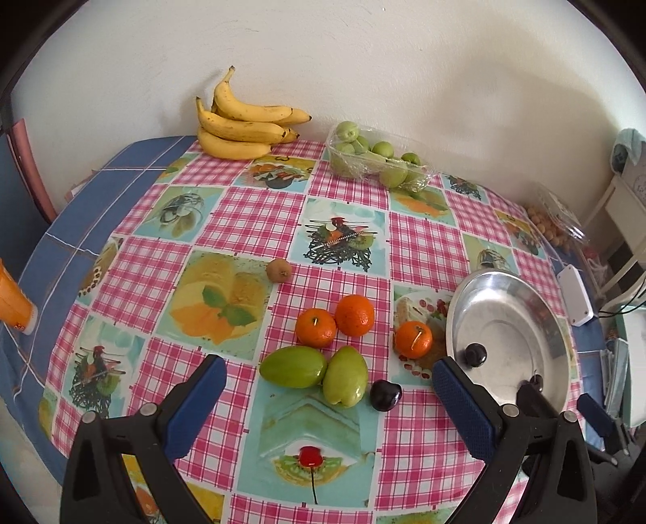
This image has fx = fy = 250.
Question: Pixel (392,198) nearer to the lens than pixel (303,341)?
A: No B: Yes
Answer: A

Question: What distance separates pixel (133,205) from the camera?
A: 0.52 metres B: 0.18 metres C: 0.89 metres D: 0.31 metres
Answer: D

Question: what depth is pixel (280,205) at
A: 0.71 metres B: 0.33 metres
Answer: B

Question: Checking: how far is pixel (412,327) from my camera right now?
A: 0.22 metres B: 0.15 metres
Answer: A

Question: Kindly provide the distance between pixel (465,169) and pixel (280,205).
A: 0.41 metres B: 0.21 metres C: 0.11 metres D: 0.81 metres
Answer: A

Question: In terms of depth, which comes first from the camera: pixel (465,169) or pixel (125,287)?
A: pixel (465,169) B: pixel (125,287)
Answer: B

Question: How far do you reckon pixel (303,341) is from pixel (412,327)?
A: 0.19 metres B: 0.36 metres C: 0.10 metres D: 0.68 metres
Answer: C

